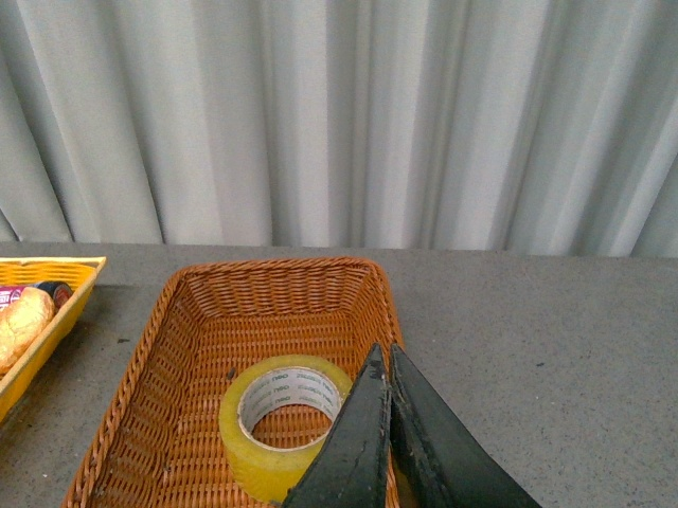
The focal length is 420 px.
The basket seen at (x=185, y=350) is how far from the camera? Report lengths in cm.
44 centimetres
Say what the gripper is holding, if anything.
Nothing visible; its fingertips look closed together
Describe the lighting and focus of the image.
Evenly lit and mostly sharp
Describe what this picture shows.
A brown woven basket holding a roll of yellowish tape sits on a gray surface in front of a pale curtain, with a yellow basket of items at the left edge and dark gripper fingers in the foreground.
